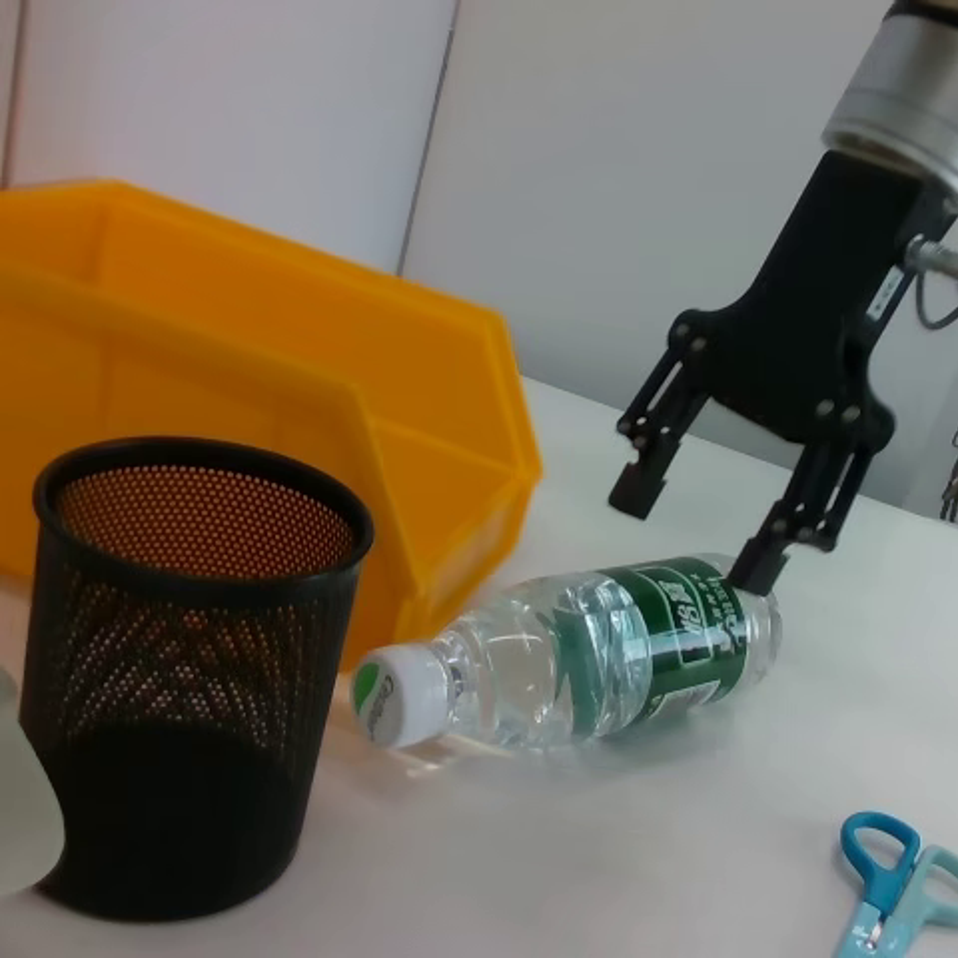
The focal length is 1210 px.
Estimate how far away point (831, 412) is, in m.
0.39
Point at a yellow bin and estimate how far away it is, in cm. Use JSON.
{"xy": [156, 318], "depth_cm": 38.7}
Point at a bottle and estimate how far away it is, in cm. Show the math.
Location: (573, 657)
Endpoints: (548, 577), (582, 739)
Size in the image = √((582 - 548)² + (739 - 577)²) = 166 px
Real size ≈ 5.8 cm
Distance = focal length × real size / size in the image = 1210 × 5.8 / 166 = 42.3 cm
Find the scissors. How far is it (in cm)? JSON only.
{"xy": [899, 907], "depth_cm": 40.0}
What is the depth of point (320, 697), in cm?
33.0
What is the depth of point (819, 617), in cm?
61.2
